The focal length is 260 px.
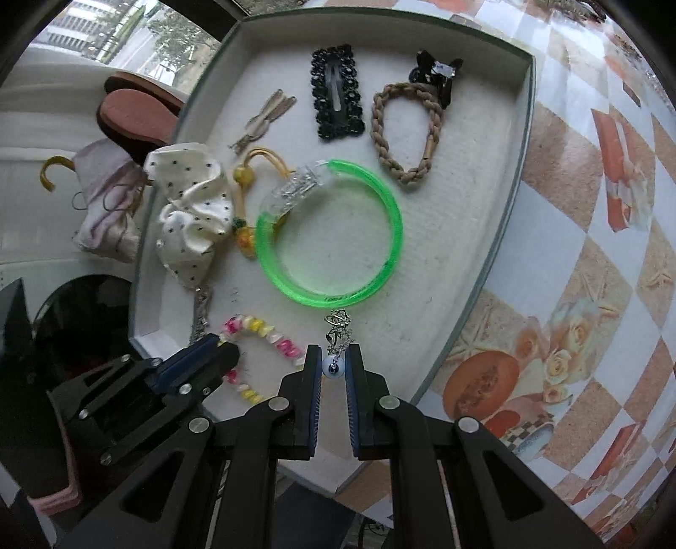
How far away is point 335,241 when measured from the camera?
14.0 cm

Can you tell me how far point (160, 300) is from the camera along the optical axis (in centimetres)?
19.7

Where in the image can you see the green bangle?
[330, 237]

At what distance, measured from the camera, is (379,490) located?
151 millimetres

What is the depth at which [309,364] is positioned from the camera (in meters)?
0.102

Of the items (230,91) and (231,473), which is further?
(230,91)

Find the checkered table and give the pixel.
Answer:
(592, 254)

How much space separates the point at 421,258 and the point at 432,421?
0.082 m

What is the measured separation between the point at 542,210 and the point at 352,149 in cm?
11.5

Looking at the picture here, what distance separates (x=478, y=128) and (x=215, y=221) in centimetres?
16.3

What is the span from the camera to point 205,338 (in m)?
0.154

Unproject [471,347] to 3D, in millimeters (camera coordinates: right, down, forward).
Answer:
(78, 33, 126)

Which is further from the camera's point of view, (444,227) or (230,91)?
(230,91)

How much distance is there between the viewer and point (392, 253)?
120mm

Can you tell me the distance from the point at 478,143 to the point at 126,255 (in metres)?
0.553

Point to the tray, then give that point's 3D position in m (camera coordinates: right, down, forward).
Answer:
(507, 211), at (0.072, -0.031, 0.085)

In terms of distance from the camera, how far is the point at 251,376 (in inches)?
6.67

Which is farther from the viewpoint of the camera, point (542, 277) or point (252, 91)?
point (252, 91)

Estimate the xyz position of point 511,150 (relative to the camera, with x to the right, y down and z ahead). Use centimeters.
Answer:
(10.1, -7.7, 10.4)

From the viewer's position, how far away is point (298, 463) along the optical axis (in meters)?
0.145

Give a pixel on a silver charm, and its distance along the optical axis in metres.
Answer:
(337, 327), 0.130 metres
